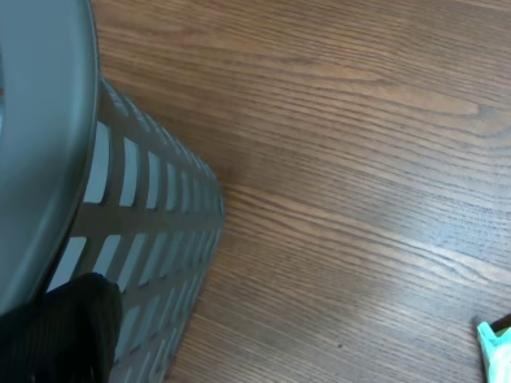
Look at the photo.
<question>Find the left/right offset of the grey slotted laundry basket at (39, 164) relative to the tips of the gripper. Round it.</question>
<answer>0.05 m to the left</answer>
